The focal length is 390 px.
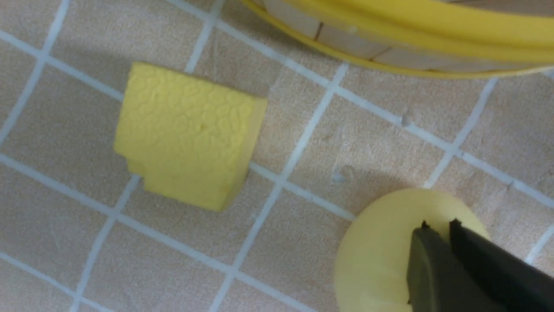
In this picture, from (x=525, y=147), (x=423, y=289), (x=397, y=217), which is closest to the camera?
(x=423, y=289)

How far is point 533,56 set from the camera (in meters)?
0.082

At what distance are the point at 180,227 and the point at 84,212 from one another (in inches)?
1.48

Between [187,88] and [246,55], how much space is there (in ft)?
0.131

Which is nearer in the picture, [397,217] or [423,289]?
[423,289]

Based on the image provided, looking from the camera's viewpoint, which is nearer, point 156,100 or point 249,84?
point 156,100

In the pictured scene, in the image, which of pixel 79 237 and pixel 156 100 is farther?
pixel 79 237

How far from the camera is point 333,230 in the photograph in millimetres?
154

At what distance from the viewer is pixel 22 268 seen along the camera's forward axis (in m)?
0.160

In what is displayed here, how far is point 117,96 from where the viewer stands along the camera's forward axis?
145mm

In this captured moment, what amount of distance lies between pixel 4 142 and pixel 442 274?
159 millimetres

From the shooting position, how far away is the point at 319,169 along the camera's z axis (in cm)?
15.2

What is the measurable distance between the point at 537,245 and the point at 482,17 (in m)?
0.114

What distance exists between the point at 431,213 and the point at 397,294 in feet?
0.091

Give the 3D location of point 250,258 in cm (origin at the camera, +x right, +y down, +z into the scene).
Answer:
(-1.4, 3.8, 15.7)

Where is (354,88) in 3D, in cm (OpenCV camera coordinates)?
(2.6, -2.8, 14.6)

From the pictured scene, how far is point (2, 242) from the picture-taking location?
0.519 ft

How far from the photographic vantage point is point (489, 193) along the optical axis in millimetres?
151

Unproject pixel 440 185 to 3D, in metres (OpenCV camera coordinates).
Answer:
(0.060, 0.008, 0.151)

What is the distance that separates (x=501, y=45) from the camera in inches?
3.16

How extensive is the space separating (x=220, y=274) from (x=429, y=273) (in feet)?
0.302

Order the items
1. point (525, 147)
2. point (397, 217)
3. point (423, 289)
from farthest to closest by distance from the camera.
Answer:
1. point (525, 147)
2. point (397, 217)
3. point (423, 289)

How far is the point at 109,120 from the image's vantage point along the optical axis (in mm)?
147
